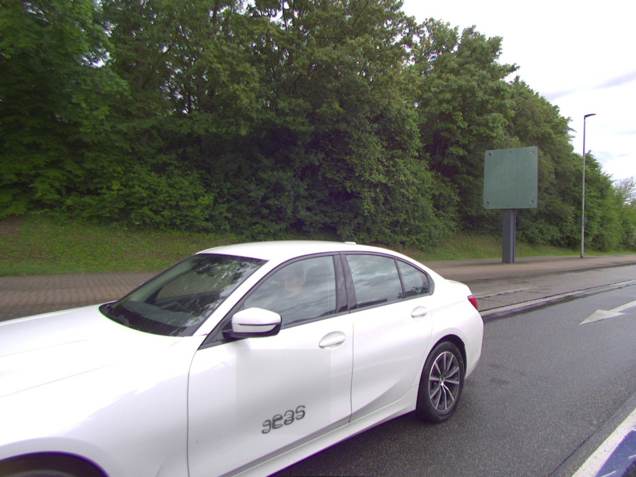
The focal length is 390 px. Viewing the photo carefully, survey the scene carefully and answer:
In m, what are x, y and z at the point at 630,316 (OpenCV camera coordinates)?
(6.08, 1.45, 7.52)

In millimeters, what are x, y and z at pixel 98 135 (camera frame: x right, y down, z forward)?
(-7933, -3583, 14438)

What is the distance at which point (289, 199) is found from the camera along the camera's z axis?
17046 mm

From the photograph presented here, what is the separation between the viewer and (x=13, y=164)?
1375 cm

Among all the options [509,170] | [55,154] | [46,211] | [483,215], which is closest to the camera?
[46,211]

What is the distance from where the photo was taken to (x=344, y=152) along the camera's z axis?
1775cm

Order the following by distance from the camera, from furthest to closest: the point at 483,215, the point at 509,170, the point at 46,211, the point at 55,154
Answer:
1. the point at 483,215
2. the point at 509,170
3. the point at 55,154
4. the point at 46,211

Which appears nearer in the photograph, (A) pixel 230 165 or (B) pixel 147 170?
(B) pixel 147 170

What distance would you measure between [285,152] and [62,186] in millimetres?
8437

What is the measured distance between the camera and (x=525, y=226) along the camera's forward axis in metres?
33.1

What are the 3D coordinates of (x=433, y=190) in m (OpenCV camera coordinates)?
(7.28, -2.93, 24.61)

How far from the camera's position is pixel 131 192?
1520cm

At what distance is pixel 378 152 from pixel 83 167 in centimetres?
1241

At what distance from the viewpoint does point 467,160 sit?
83.9 ft

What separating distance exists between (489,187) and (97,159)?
19226 millimetres

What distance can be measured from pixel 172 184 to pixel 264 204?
3.91 meters

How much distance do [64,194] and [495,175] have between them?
813 inches

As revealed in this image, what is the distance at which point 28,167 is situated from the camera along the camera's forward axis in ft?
46.0

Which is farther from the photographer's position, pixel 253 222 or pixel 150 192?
pixel 253 222

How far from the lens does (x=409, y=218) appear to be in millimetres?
22820

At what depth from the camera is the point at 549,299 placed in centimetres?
990

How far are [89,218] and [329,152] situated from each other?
33.5ft

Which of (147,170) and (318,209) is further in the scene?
(318,209)
